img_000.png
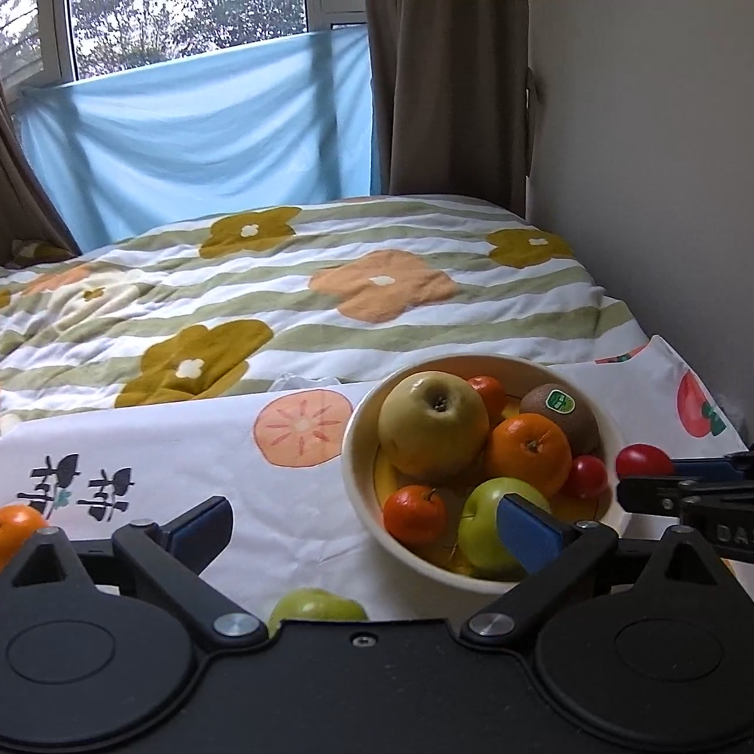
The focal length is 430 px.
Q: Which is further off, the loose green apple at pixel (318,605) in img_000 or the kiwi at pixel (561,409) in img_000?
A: the kiwi
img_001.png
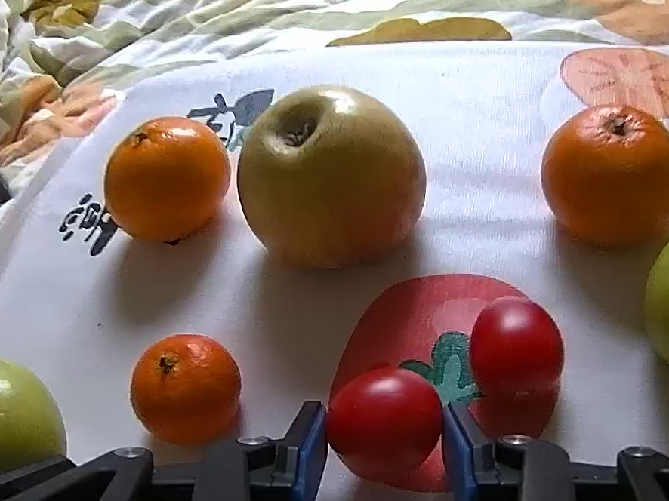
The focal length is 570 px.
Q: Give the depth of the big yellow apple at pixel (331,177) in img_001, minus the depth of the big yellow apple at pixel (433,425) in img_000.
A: -7.0 centimeters
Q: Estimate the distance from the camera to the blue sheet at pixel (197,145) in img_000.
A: 125.8 centimeters
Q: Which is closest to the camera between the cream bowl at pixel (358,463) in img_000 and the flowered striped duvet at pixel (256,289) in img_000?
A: the cream bowl
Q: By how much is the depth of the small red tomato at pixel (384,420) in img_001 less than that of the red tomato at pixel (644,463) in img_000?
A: 5.7 centimeters
